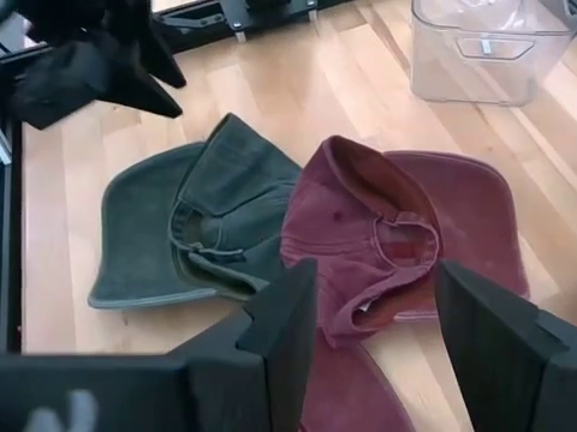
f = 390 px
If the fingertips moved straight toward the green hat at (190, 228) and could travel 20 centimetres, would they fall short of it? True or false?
True
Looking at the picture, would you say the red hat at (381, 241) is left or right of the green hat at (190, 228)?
Right
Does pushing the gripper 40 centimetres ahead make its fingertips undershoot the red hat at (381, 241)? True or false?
False
